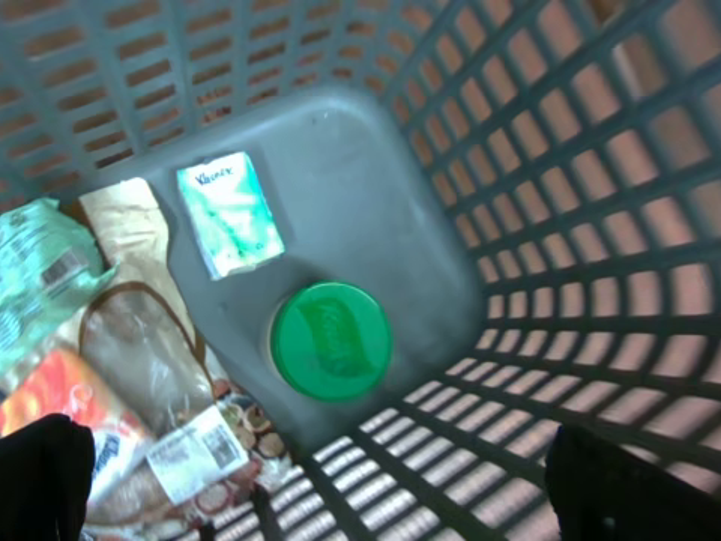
<question>From the camera's viewpoint, should the printed barcode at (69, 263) be moved left or right to close the sideways gap to the mint-green packet at (233, 224)?</question>
<answer>right</answer>
<question>If horizontal pixel positions are counted from the image's left edge, is the mint-green packet at (233, 224)'s value smaller or larger than the gripper's?</question>
<answer>smaller</answer>
<question>To tow the printed barcode toward the nearer side edge of the picture, do you pull it left?</question>
<answer>yes</answer>
